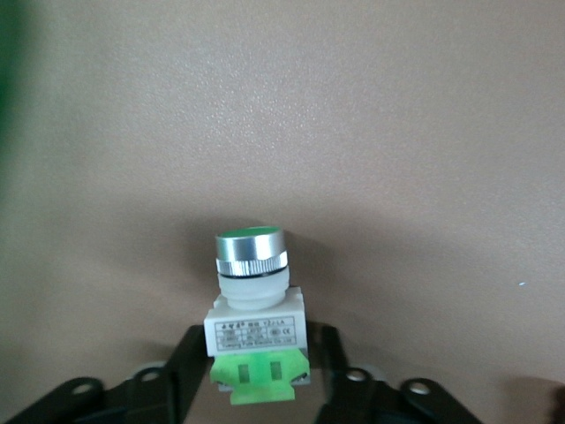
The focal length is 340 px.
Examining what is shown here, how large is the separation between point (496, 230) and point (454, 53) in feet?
0.247

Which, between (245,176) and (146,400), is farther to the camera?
(245,176)

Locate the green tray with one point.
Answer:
[10, 54]

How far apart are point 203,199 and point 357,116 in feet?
0.236

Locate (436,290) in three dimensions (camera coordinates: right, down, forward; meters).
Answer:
(0.066, 0.033, 0.149)

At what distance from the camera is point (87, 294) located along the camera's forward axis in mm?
148

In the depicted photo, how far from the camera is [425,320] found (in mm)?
151

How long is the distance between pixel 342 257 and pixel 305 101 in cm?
6.7

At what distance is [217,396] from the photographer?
155 mm

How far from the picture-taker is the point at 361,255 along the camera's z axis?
14.7cm

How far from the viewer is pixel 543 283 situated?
0.149 metres

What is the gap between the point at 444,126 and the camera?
139 mm

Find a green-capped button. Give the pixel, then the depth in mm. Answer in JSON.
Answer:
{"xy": [252, 300], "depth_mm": 125}

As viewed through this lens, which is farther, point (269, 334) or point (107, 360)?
point (107, 360)

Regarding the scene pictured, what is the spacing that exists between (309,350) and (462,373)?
0.233 feet

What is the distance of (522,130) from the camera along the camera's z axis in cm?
14.0

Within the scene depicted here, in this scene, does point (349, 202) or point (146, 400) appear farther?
point (349, 202)

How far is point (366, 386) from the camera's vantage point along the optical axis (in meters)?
0.109

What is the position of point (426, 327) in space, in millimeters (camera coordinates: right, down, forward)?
(63, 50, 151)
